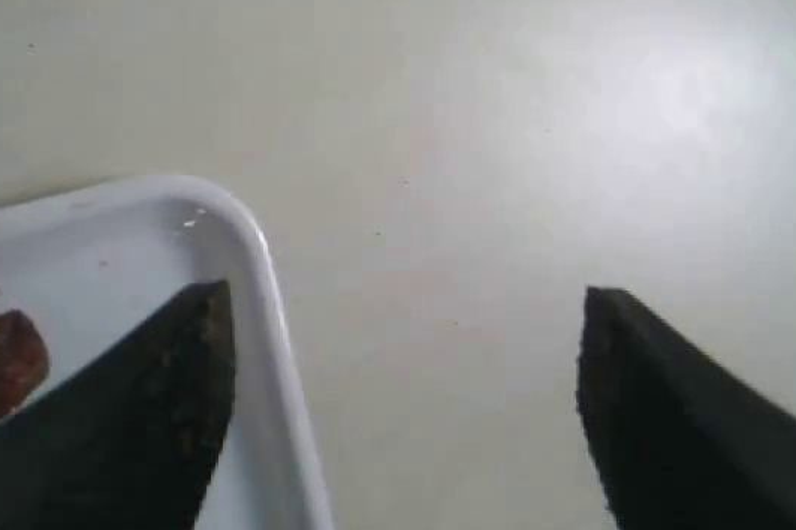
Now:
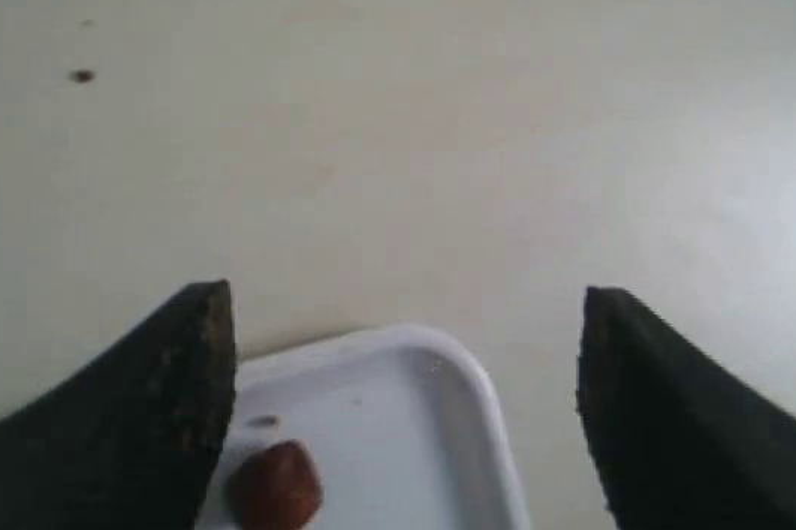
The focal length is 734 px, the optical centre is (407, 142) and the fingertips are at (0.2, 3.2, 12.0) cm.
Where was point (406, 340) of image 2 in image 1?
[160, 193]
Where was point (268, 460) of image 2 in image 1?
out of view
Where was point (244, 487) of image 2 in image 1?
out of view
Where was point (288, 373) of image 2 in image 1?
[6, 235]
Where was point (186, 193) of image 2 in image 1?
out of view
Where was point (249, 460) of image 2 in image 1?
out of view
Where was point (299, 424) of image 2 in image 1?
[24, 292]
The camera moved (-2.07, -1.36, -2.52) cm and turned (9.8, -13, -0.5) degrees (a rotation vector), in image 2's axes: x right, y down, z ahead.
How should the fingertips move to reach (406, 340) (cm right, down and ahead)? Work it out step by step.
Match in image 1: (160, 193)
Lens distortion: small
With the camera's turn undone = (160, 193) rotated by (-9.8, 13, 0.5) degrees = (330, 315)
Shift in x = 330 − 406 = -76 px
Pixels from centre = 330 − 407 = -77 px
Depth = (focal length × move right − pixels from centre × move ahead) / shift = (734 × (-2.07) − (-77) × (-2.52)) / (-76) = (-1519.38 − 194.04) / (-76) = -1713.42 / (-76) = 22.5 cm
Right of the camera = (x − centre x) × depth / focal length = (406 − 407) × 22.5 / 734 = 0.0 cm
Down from the camera = (y − centre y) × depth / focal length = (340 − 142) × 22.5 / 734 = 6.1 cm
From the fingertips = (right, down, depth) − fingertips = (0.0, 6.1, 22.5) − (0.2, 3.2, 12.0) = (-0.2, 2.9, 10.5) cm
Between the fingers? no
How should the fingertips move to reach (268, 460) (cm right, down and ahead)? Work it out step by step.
Match in image 1: out of view, so can't triangulate
Estimated depth ≈ 19.9 cm
Right of the camera = (x − centre x) × depth / focal length = (268 − 407) × 19.9 / 734 = -3.8 cm
Down from the camera = (y − centre y) × depth / focal length = (460 − 142) × 19.9 / 734 = 8.6 cm
From the fingertips = (right, down, depth) − fingertips = (-3.8, 8.6, 19.9) − (0.2, 3.2, 12.0) = (-4.0, 5.4, 7.9) cm
Between the fingers? no
